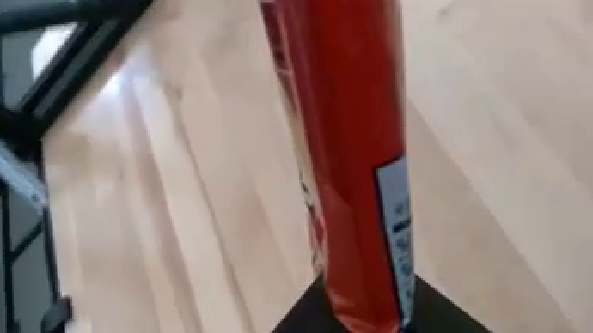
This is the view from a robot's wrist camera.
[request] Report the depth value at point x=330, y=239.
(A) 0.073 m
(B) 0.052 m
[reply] (A)
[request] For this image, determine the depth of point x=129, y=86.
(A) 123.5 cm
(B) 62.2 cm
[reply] (B)
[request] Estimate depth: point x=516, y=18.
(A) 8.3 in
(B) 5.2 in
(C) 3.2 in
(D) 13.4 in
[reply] (D)
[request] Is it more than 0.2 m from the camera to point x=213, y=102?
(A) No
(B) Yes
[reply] (B)
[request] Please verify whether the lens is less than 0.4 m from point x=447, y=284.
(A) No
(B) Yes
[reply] (B)
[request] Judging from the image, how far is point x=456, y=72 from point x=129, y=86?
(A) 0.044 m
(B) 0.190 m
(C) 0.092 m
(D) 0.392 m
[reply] (D)
